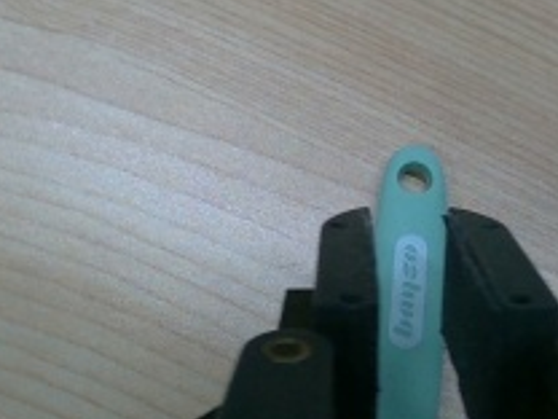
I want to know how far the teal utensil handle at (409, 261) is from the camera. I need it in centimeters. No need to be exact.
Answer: It's roughly 11 cm from the lens.
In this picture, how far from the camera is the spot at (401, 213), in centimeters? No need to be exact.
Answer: I'd estimate 11 cm.
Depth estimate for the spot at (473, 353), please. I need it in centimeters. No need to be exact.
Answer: The depth is 8 cm.
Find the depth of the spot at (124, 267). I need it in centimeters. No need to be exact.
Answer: The camera is 14 cm from the spot at (124, 267).
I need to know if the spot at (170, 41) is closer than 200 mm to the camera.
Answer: yep
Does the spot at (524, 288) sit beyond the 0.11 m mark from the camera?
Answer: nope
